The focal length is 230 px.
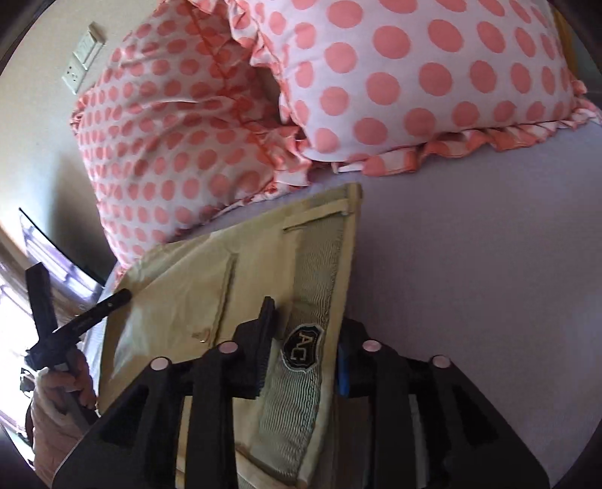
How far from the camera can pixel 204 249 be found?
190mm

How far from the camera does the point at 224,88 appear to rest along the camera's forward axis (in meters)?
0.27

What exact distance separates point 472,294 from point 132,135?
0.44 m

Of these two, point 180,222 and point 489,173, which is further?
point 180,222

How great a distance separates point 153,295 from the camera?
202mm

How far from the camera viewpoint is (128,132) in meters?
0.26

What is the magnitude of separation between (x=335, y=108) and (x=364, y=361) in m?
0.18

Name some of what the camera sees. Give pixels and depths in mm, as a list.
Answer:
- waistband (320, 270): 123 mm

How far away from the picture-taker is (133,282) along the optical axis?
0.24m

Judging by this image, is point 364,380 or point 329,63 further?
point 329,63

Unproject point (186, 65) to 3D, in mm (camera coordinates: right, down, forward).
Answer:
(-159, -249, 219)

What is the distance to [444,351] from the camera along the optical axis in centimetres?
9.1

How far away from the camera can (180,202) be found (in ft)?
0.90

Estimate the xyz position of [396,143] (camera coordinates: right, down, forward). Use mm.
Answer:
(81, -85, 171)

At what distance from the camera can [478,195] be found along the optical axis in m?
0.13

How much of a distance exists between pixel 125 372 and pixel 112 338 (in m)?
0.07

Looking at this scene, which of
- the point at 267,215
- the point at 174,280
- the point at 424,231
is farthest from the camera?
the point at 174,280

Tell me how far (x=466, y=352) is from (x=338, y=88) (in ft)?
0.66
